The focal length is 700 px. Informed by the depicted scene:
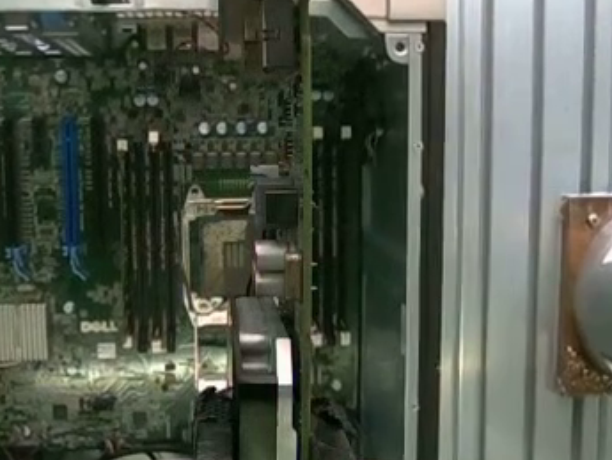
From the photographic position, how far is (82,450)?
0.508 m

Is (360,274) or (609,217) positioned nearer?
(360,274)

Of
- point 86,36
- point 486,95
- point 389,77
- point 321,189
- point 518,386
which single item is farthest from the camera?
point 518,386

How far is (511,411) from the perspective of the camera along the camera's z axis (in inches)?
22.77

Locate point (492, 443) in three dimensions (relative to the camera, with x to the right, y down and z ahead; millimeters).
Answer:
(147, 170, 580)

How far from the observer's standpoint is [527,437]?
58.4 cm

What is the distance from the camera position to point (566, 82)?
54.7 centimetres

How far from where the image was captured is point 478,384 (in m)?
0.572

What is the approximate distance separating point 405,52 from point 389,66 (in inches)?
2.68

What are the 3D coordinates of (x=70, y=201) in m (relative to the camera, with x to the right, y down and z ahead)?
(-0.167, -0.020, 0.480)

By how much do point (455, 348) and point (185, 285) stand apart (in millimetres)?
220

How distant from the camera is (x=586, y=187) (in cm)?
56.1

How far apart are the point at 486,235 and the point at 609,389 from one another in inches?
6.14

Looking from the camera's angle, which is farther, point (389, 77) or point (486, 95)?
point (486, 95)

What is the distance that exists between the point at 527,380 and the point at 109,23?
0.417 m

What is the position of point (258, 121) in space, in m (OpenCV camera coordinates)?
(-0.035, -0.077, 0.496)

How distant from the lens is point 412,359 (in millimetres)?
379

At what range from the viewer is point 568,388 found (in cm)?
57.5

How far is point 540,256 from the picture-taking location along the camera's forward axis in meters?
0.564

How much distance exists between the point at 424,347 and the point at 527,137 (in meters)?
0.240

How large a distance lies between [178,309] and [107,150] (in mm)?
126

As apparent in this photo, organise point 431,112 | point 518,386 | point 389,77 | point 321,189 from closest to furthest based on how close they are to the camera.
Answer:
1. point 431,112
2. point 389,77
3. point 321,189
4. point 518,386
